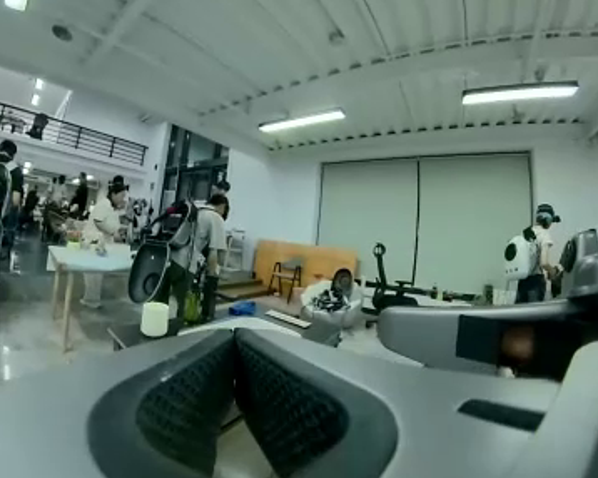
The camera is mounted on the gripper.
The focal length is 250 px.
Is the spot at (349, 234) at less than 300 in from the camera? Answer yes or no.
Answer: yes
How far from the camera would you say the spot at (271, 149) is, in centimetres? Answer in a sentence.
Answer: In camera coordinates, the spot at (271, 149) has a depth of 546 cm.
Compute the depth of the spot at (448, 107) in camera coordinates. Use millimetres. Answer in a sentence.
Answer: Seen from the camera, the spot at (448, 107) lies at a depth of 3174 mm.
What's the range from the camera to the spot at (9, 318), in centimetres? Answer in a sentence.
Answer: From the viewpoint of this photo, the spot at (9, 318) is 140 cm away.
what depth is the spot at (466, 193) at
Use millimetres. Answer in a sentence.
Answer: The depth of the spot at (466, 193) is 4121 mm.
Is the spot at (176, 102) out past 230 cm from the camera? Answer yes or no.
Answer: yes
